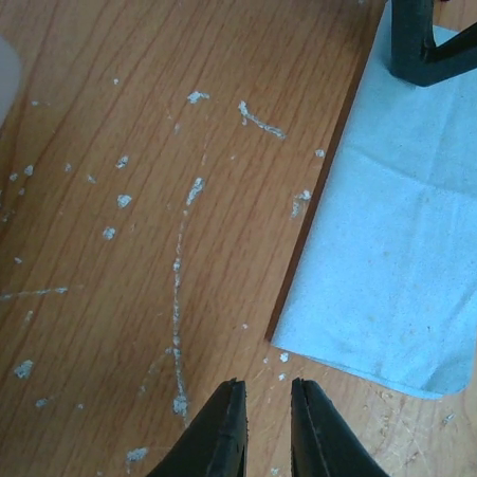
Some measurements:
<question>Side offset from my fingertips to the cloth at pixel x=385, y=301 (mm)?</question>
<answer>For the cloth at pixel x=385, y=301: 41mm to the right.</answer>
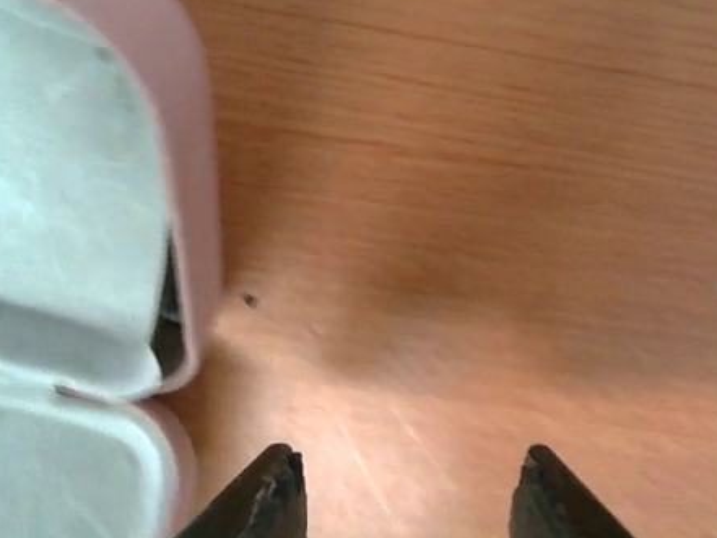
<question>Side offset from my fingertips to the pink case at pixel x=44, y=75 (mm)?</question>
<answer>For the pink case at pixel x=44, y=75: 43mm to the left.</answer>
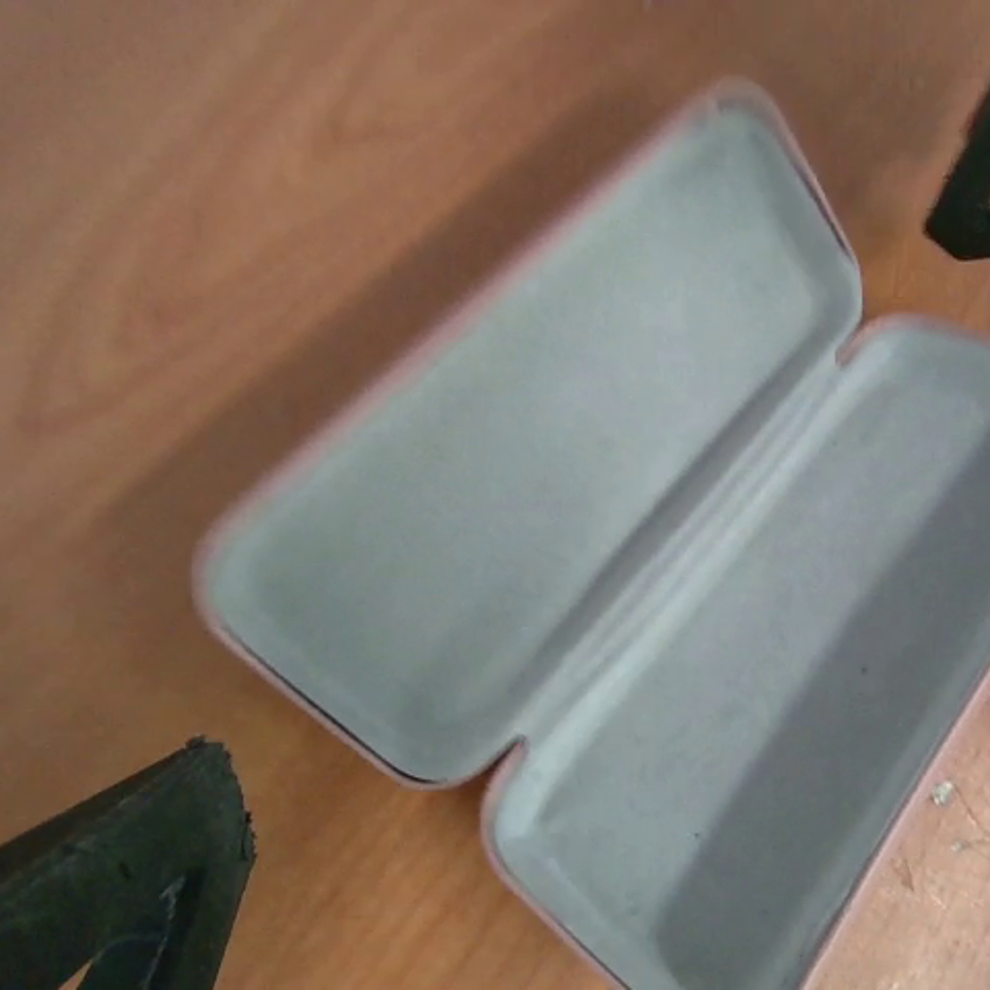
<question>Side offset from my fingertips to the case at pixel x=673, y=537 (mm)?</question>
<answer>For the case at pixel x=673, y=537: 11mm to the right.</answer>
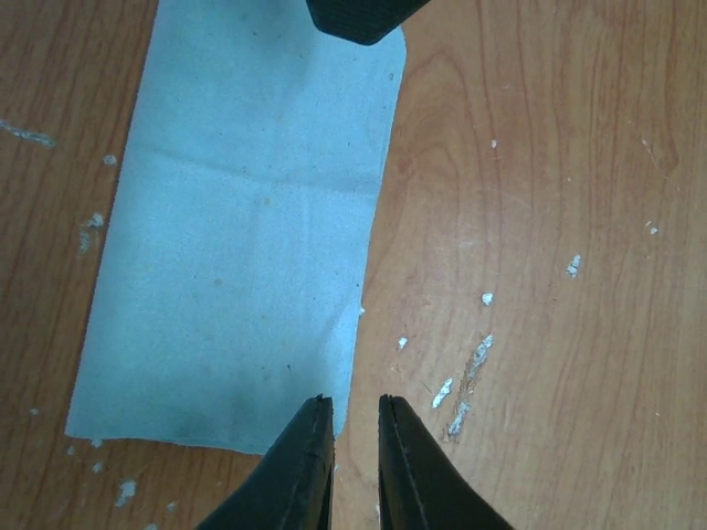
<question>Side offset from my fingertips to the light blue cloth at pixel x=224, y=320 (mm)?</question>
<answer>For the light blue cloth at pixel x=224, y=320: 35mm to the left.</answer>
